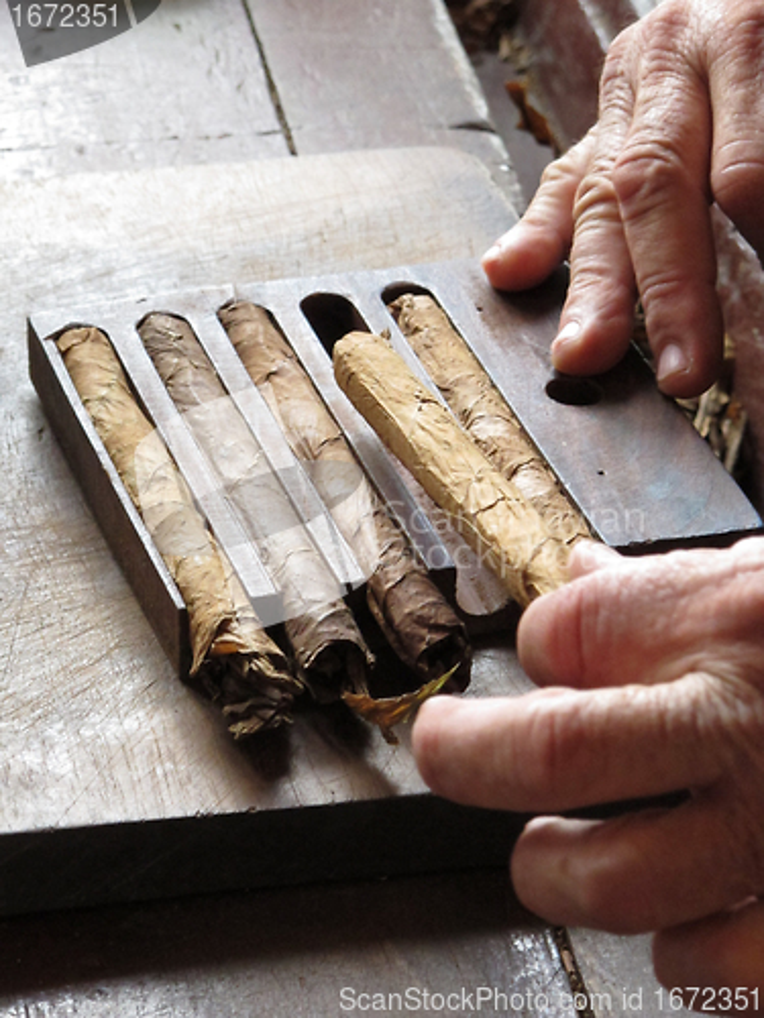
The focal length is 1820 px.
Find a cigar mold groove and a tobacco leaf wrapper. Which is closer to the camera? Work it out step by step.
Cigar mold groove: at (333, 318), depth ≈ 54.4 cm
Tobacco leaf wrapper: at (184, 548), depth ≈ 45.1 cm
Depths: 45.1 < 54.4
Closer to the camera: tobacco leaf wrapper
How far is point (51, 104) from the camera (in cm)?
65.5
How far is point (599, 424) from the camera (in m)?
0.507
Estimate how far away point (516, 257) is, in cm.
54.5
